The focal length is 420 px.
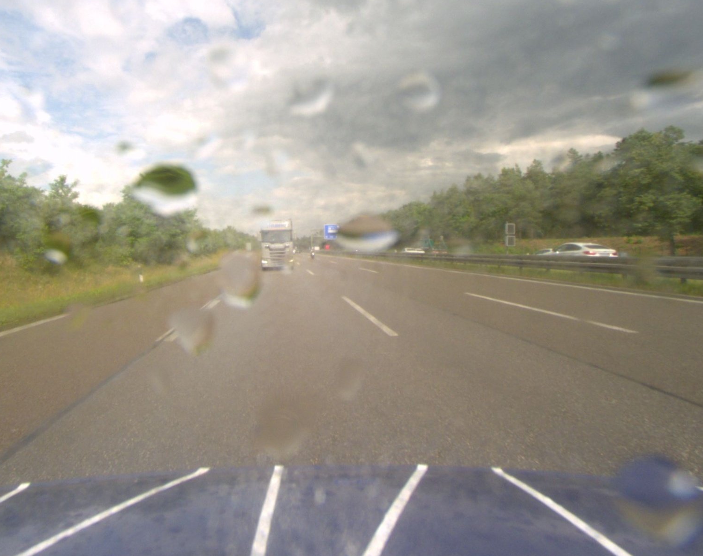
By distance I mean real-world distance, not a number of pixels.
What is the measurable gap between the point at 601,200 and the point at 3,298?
93.3 metres

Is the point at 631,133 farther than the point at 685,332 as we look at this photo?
Yes

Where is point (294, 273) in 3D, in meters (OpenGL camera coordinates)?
(-3.89, 0.28, -27.17)

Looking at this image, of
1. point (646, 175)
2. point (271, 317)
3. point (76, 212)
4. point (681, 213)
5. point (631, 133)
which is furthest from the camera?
point (631, 133)

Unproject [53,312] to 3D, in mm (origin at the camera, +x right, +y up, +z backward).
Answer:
(-8148, -977, -10387)

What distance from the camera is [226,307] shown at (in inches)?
471

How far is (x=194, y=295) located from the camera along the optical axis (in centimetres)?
1508

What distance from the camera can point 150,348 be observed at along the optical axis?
6.96 m

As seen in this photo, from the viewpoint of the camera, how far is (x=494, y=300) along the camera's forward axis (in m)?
12.7

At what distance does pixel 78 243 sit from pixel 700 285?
29984 millimetres

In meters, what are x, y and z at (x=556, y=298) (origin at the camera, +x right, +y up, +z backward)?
(5.60, -0.55, -13.27)

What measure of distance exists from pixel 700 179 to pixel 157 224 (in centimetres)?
5951

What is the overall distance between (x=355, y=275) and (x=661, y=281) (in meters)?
13.3

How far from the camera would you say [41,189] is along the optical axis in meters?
23.1

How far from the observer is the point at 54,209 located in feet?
76.7

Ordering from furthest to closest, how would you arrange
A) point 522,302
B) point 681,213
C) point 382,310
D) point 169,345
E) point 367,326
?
point 681,213
point 522,302
point 382,310
point 367,326
point 169,345

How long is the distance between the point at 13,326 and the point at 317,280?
14.1 meters

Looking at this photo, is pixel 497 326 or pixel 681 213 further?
pixel 681 213

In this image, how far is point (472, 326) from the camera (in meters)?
8.87

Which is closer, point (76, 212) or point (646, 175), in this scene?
point (76, 212)

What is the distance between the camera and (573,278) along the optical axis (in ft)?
56.7

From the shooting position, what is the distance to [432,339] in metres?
7.76

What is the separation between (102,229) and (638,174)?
5838 centimetres
